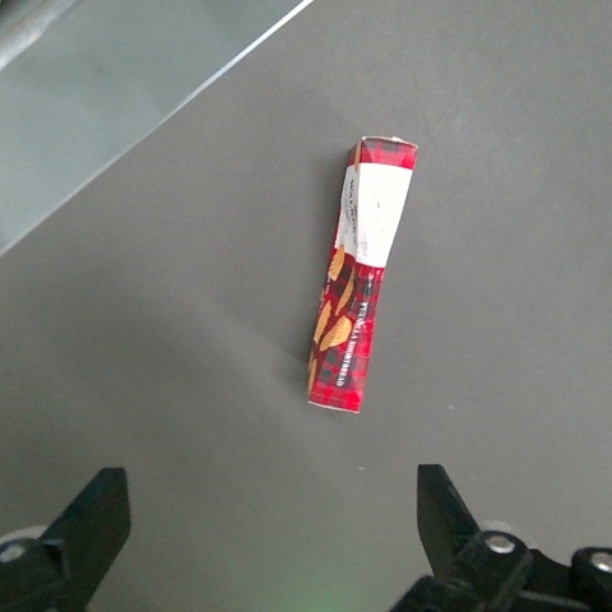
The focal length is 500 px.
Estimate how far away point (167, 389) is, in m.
0.504
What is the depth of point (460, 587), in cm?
8.5
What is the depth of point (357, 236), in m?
0.367
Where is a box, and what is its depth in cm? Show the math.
Pixel: (360, 276)
Edge pixels: (327, 406), (387, 138)
Size in the image = √((387 - 327)² + (406 - 138)²) = 275 px
Physical size ≈ 21.0 cm
Distance = focal length × physical size / size in the image = 500 × 21.0 / 275 = 38.2 cm
